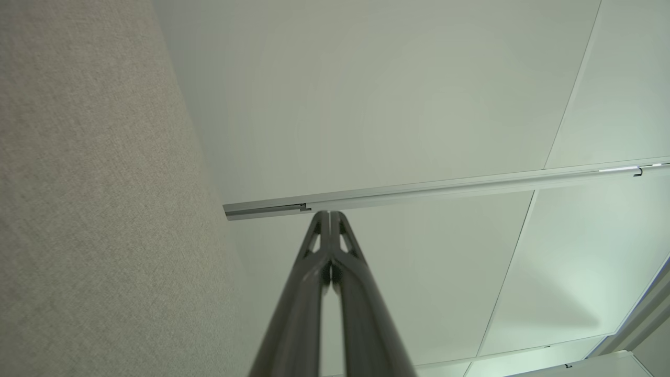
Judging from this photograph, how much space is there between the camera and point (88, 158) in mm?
172

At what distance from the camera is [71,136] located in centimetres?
16.2

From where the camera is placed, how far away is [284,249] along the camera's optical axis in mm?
855

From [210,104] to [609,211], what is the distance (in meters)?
1.395

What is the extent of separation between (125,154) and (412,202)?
747mm

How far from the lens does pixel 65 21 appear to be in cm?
16.5

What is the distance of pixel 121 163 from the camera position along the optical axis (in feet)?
0.667

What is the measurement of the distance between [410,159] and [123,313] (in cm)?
69.5

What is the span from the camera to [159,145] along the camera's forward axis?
10.46 inches

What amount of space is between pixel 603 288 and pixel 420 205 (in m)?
1.158

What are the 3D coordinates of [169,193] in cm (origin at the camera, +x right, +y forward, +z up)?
(-17.5, 26.8, 0.4)

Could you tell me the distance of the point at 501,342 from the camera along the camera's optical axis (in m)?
1.314

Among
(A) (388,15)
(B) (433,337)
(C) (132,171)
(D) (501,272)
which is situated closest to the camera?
(C) (132,171)

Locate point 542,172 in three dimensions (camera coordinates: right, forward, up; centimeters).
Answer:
(65.8, 79.4, 8.1)

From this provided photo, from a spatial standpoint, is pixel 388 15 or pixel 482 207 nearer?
pixel 388 15

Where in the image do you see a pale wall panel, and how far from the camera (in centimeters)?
(398, 105), 65.2 centimeters

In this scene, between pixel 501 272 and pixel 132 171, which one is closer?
pixel 132 171

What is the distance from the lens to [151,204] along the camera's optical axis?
0.234 m
